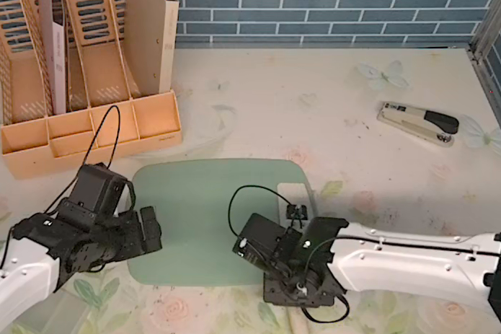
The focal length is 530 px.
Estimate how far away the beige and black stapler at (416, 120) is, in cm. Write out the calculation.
Edges: (380, 106), (453, 134)
Actual span ≈ 14.8 cm
Span in pixels = √((453 - 380)² + (134 - 106)²) = 78 px
Depth = focal length × actual span / span in pixels = 530 × 14.8 / 78 = 100.6 cm
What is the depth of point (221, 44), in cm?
127.9
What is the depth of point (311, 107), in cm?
113.8
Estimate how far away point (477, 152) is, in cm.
107.9
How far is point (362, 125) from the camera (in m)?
1.102
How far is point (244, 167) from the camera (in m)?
1.043
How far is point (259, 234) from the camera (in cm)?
69.0
